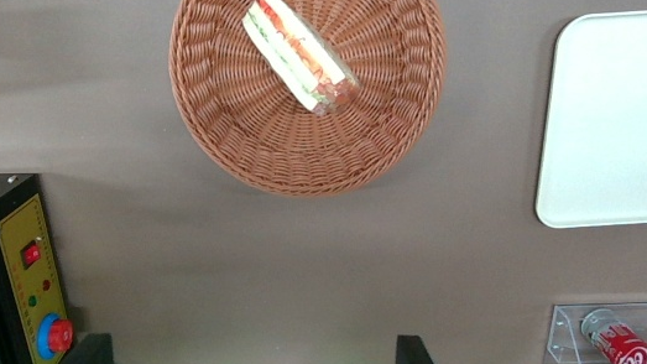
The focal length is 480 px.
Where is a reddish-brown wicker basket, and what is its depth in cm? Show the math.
Location: (217, 108)
Opposite edges: (170, 54), (444, 54)
Size in pixels = 444 - 170 = 274 px
True size ≈ 28.8 cm
Depth = focal length · true size / size in pixels = 480 · 28.8 / 274 = 50.5 cm
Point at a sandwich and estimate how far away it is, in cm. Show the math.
Location: (297, 51)
Opposite edges: (274, 71), (316, 34)
Size in pixels = √((316 - 274)² + (71 - 34)²) = 56 px
True size ≈ 5.3 cm
Depth = focal length · true size / size in pixels = 480 · 5.3 / 56 = 45.4 cm
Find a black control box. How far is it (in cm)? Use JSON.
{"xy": [31, 281], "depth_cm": 58.0}
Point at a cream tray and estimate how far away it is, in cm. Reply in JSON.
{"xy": [619, 120], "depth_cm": 58.4}
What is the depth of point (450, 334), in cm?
70.0
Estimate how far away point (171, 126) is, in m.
0.589
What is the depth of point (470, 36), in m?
0.550
